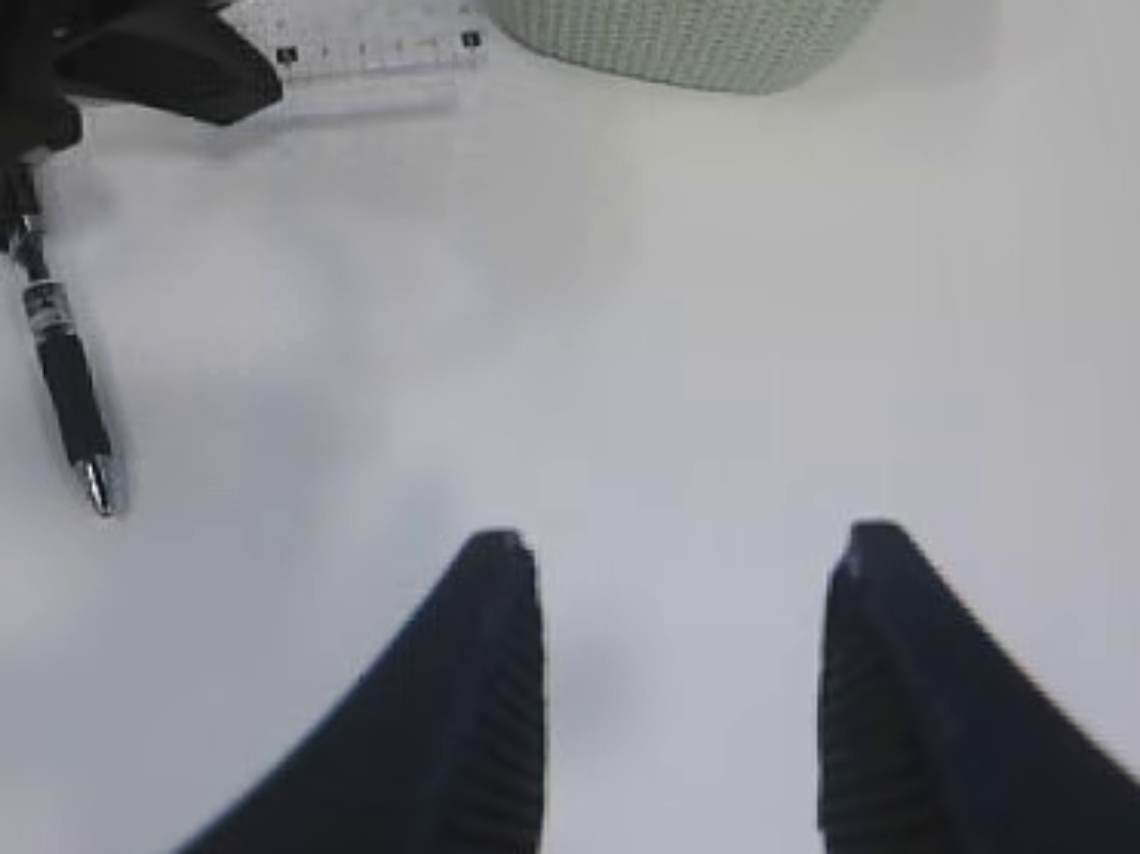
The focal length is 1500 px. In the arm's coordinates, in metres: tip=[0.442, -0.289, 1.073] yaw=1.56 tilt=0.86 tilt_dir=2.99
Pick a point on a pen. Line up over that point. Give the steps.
Pen: pixel (13, 204)
Spot straight below the gripper: (457, 831)
Offset right in the image: about -0.137 m
Offset up in the image: about 0.174 m
Image right, in the arm's axes = (cos(yaw), sin(yaw)) = (cos(1.56), sin(1.56)) = (0.011, 1.000)
Image up, in the arm's axes = (-sin(yaw), cos(yaw)) = (-1.000, 0.011)
Move = offset right * image right + offset up * image up = -0.137 * (0.011, 1.000) + 0.174 * (-1.000, 0.011) = (-0.176, -0.135) m
Target = tip + move = (0.442, -0.289) + (-0.176, -0.135) = (0.266, -0.424) m
Length of the move = sqrt((-0.176)^2 + (-0.135)^2) = 0.222 m
Already lined up (within 0.02 m)? 0.222 >= 0.02, so no
